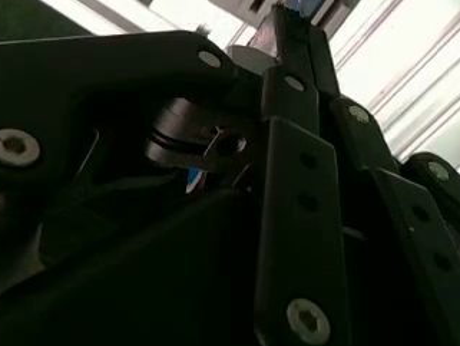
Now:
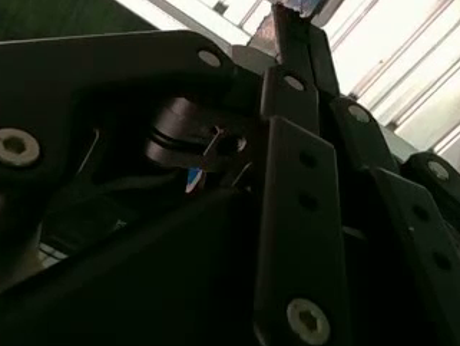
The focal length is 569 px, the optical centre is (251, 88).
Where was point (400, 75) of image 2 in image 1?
[403, 107]
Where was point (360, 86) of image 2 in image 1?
hidden
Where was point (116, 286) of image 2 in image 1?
on the gripper
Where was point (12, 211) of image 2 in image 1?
on the gripper
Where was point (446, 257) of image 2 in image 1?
on the gripper
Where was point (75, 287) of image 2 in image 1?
on the gripper
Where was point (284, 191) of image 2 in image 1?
on the gripper
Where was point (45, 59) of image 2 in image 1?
on the gripper
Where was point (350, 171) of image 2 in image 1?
on the gripper
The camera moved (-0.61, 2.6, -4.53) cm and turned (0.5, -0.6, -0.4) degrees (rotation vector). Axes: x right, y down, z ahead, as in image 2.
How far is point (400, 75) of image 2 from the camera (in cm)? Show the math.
Match in image 1: (403, 107)
Lens distortion: small
With the camera's turn undone = (403, 107) rotated by (-0.5, 0.6, 0.4) degrees = (409, 113)
Parallax in y = 113 - 75 = 38 px
Pixels from centre = 113 - 88 = 25 px
Depth = (focal length * move down - pixels from centre * move ahead) / parallax = (569 * 2.6 - 25 * (-4.53)) / 38 = (1479.4 - (-113.25)) / 38 = 1592.65 / 38 = 41.9 cm
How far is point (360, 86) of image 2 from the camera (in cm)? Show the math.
Match in image 1: hidden, so can't triangulate
Estimated depth ~ 41.9 cm
